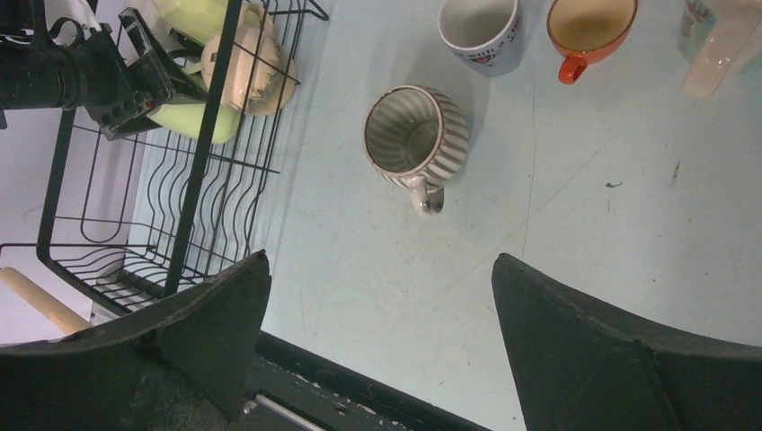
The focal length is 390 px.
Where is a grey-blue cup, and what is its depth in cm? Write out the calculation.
Location: (480, 22)
Edge pixels: (441, 38), (523, 38)
Span in pixels = 523 - 441 = 82 px
Physical span ≈ 7.3 cm
Distance = focal length * physical span / span in pixels = 390 * 7.3 / 82 = 34.7 cm
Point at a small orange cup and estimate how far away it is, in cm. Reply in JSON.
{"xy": [589, 22], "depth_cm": 33.0}
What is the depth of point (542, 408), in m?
0.10
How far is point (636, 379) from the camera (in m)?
0.07
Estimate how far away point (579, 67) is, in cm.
32.3
